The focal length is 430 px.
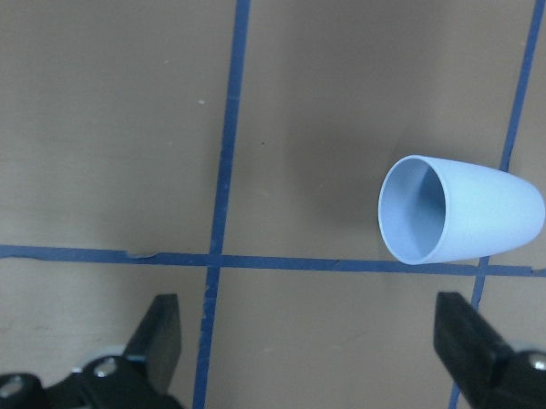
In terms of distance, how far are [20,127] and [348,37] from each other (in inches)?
9.30

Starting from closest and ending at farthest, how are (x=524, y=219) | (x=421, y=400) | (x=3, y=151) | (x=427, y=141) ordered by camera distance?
1. (x=3, y=151)
2. (x=524, y=219)
3. (x=427, y=141)
4. (x=421, y=400)

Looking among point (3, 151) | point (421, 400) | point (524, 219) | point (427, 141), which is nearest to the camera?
point (3, 151)

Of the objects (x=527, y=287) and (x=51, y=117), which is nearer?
(x=51, y=117)

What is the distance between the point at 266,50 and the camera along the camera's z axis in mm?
304

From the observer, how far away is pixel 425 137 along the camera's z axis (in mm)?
345

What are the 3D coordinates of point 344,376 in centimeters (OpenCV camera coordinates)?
(6.2, 15.0, 37.2)

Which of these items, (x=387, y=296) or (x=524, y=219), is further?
(x=387, y=296)

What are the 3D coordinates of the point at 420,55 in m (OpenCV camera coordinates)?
(0.115, -0.116, 0.330)

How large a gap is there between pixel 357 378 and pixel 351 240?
127mm

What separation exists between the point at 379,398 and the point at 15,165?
13.77 inches

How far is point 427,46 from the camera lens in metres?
0.33

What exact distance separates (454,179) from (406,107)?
0.08 metres

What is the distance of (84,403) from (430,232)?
0.974 feet

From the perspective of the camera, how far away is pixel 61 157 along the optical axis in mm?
288

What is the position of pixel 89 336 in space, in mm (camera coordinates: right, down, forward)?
(-135, 98, 315)

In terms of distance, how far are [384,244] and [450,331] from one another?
22.9 centimetres

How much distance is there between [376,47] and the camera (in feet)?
1.05

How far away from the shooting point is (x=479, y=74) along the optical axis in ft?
1.13

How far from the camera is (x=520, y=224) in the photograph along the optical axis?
0.31m

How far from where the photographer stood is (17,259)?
0.965 ft

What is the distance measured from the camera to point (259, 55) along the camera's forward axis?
304 millimetres

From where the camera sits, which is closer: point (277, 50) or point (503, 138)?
point (277, 50)
